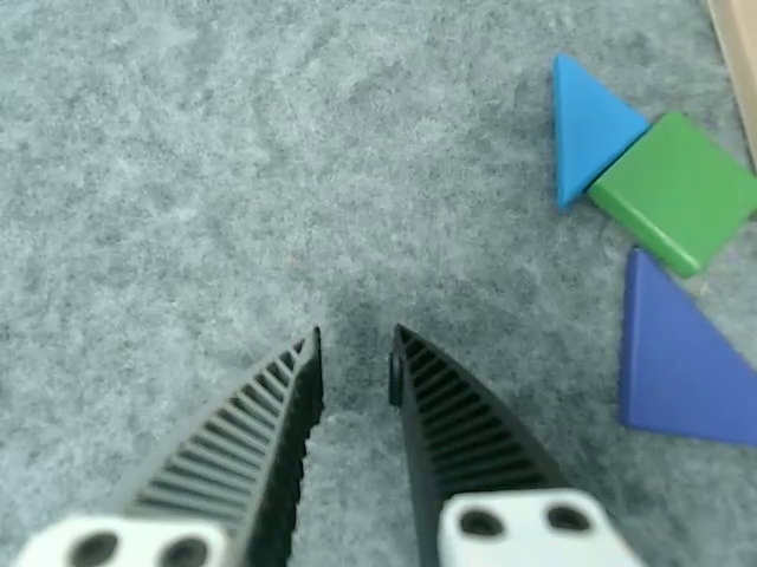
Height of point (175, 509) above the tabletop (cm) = 7.0
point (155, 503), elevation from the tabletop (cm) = 7.0
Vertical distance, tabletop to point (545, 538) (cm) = 7.4
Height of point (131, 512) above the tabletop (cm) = 7.2
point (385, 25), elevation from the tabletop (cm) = 0.0
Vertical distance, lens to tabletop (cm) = 15.2
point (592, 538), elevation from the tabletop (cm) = 7.4
